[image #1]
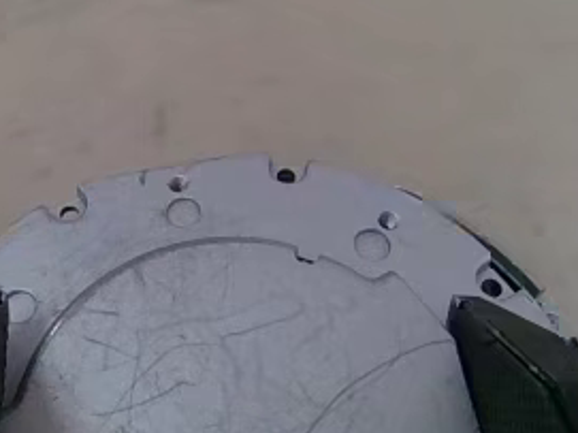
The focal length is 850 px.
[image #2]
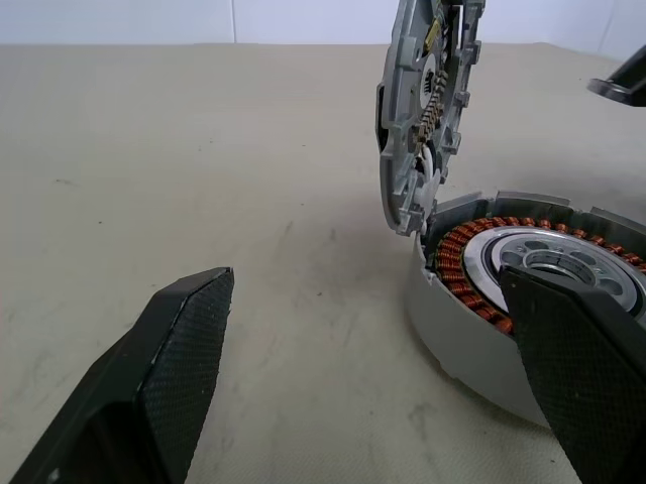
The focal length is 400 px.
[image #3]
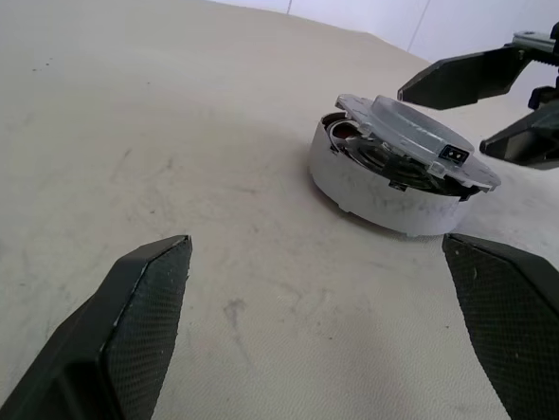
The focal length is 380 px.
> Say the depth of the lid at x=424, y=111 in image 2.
0.122 m.
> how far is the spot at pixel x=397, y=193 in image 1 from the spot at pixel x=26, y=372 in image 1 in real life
0.055 m.
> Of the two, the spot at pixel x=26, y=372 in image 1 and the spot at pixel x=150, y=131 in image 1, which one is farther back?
The spot at pixel x=150, y=131 in image 1.
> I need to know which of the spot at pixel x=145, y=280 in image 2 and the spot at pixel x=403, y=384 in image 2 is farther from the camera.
The spot at pixel x=145, y=280 in image 2.
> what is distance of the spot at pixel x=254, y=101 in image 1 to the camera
0.176 m.
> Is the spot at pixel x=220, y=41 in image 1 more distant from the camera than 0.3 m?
No.
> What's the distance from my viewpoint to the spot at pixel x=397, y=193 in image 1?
0.119 m.
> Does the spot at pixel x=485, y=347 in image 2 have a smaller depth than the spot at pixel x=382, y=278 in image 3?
Yes.
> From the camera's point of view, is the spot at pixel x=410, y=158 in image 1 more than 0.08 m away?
Yes.
